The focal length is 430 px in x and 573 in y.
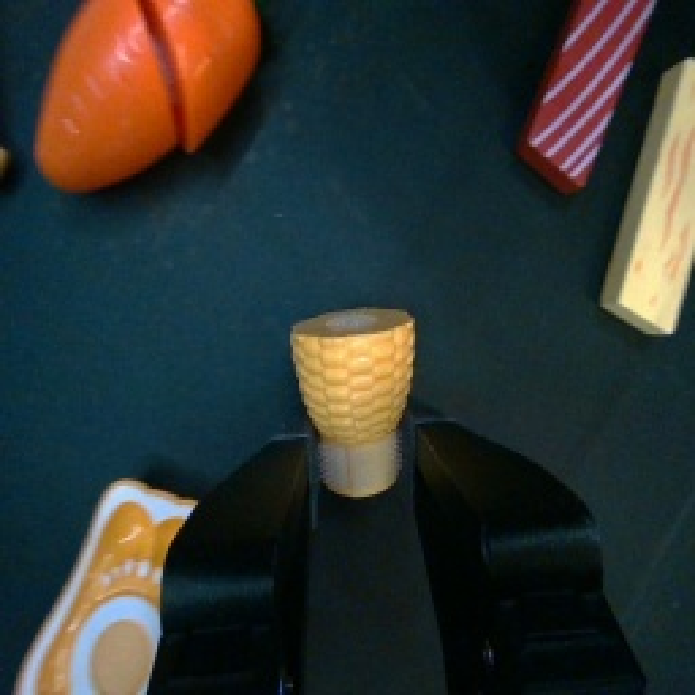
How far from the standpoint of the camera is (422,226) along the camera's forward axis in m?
0.153

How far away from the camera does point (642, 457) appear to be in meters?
0.168

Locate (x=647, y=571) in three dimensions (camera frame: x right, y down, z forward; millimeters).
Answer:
(121, 67, 171)

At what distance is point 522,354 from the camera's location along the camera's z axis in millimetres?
160

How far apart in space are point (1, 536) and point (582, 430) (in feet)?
0.688

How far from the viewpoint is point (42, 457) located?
14.2cm

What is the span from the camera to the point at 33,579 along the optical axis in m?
0.143

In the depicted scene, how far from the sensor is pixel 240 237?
145 mm

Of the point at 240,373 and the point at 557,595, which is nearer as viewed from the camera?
the point at 557,595

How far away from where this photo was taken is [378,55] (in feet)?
0.484

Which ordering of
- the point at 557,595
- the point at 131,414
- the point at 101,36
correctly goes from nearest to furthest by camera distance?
the point at 557,595, the point at 101,36, the point at 131,414

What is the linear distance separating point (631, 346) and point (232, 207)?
0.510 feet

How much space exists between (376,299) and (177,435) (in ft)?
0.255

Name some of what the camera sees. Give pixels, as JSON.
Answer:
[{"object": "red striped strip", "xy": [582, 85]}]

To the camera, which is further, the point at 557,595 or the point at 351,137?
the point at 351,137

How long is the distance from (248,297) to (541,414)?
0.373 feet

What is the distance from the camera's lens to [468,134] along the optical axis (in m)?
0.153

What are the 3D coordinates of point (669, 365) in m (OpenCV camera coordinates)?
(0.127, 0.004, 0.167)
